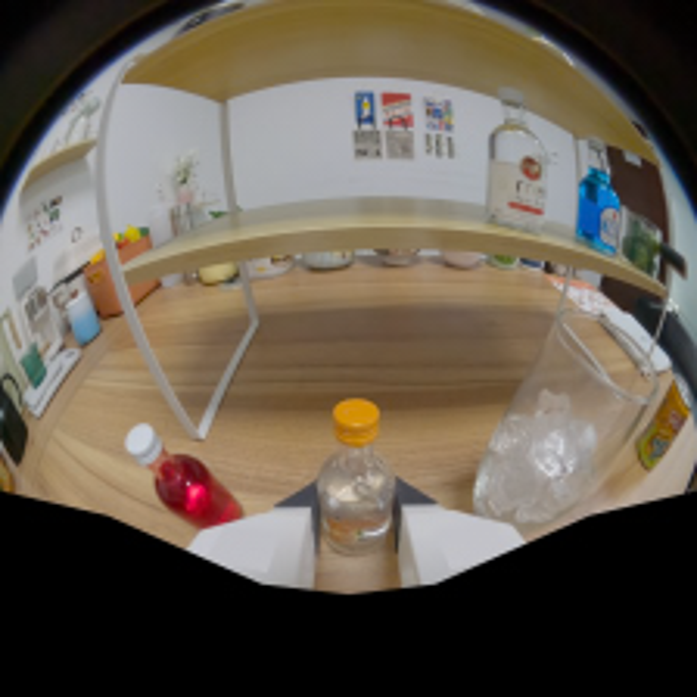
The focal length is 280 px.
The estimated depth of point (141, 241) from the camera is 46 cm.
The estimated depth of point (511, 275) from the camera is 50 cm.
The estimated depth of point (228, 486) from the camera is 17 cm.
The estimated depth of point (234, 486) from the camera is 17 cm.
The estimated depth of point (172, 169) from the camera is 88 cm.
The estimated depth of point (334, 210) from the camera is 16 cm.
